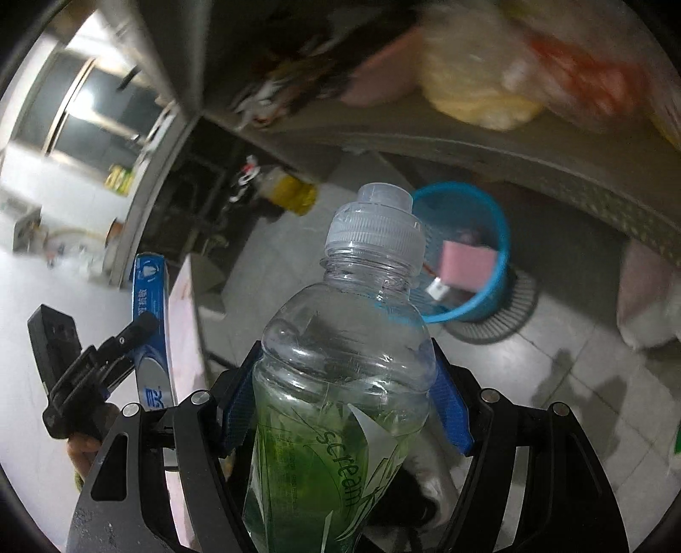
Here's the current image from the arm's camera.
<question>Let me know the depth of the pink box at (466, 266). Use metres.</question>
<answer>0.417</answer>
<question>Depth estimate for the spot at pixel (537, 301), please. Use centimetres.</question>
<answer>44.3</answer>
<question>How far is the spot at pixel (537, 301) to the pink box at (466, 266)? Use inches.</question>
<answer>8.3</answer>
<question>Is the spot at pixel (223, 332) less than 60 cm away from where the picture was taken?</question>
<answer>no</answer>
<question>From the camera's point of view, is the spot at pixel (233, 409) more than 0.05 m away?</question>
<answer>yes</answer>
